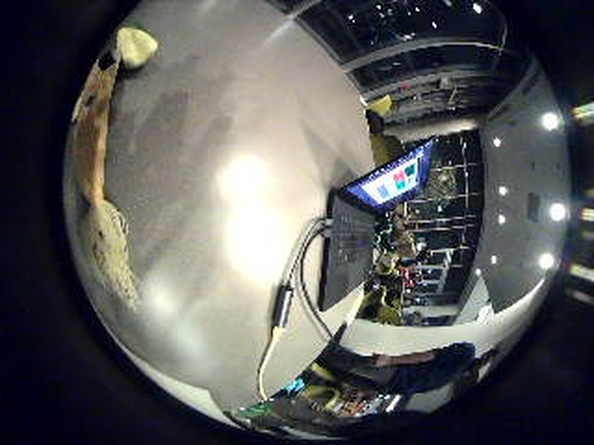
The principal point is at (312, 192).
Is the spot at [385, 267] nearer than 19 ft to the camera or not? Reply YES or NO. YES
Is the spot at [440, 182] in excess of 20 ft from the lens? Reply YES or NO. NO
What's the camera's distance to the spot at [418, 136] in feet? 11.1 ft
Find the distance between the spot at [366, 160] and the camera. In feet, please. 2.0 ft
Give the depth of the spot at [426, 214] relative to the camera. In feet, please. 14.3 ft
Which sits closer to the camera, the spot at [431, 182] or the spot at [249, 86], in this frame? the spot at [249, 86]
